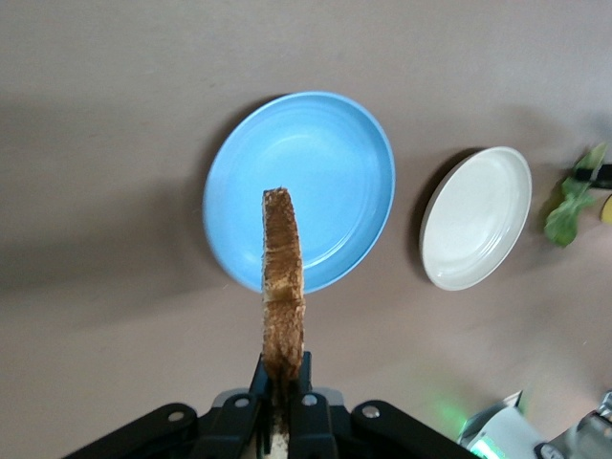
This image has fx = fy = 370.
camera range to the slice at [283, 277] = 14.0 centimeters
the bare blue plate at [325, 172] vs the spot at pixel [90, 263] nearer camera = the spot at pixel [90, 263]
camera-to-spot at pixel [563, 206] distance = 62.4 centimeters
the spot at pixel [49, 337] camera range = 31.1 centimeters
